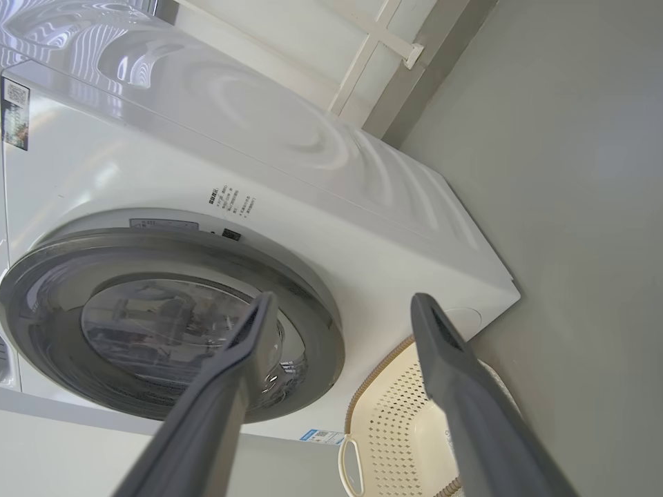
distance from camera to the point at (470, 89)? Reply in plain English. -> Its depth is about 94.9 centimeters.
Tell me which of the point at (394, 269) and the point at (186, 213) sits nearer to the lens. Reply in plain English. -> That's the point at (186, 213).
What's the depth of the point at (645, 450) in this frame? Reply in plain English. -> Approximately 34.5 centimeters.
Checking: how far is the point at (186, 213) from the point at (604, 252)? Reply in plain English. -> Looks like 56.4 centimeters.
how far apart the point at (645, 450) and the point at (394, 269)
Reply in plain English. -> I'd say 35.2 centimeters.
